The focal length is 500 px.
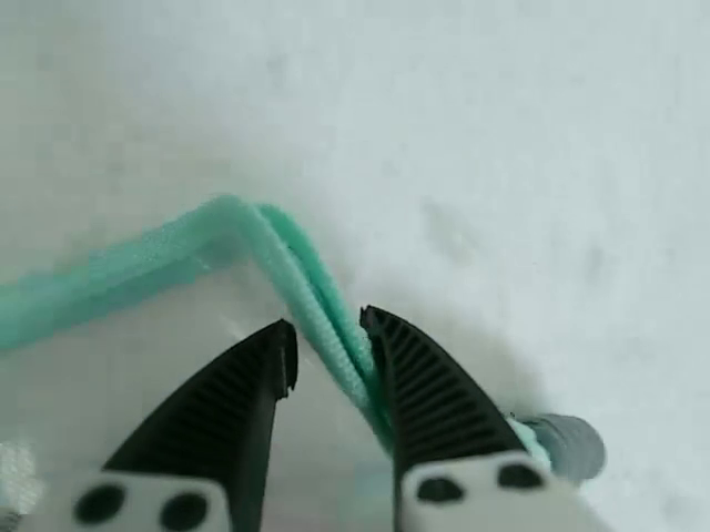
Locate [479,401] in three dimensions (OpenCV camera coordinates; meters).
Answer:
(0.023, 0.027, 0.099)

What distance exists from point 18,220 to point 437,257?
135 mm

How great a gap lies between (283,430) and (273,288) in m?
0.053

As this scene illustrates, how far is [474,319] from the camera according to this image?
17.4 cm

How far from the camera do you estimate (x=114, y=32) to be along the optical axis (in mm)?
145

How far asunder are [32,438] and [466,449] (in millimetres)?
158

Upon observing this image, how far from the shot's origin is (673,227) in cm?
17.2

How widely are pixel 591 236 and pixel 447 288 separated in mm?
52

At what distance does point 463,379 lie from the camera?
105 mm

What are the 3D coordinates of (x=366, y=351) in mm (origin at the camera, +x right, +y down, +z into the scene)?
(0, 22, 130)

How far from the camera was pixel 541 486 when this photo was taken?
3.13 inches

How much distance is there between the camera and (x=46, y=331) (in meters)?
0.164

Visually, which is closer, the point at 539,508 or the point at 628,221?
the point at 539,508

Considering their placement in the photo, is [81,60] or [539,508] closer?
[539,508]

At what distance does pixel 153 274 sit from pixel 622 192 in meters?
0.156

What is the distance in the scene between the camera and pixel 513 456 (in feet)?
0.275

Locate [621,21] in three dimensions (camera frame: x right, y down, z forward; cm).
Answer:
(8.0, -7.7, 15.7)

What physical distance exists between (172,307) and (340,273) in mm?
56

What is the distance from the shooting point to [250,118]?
6.05 inches

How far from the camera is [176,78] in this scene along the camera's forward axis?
0.149 meters

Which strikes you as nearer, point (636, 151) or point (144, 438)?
point (144, 438)
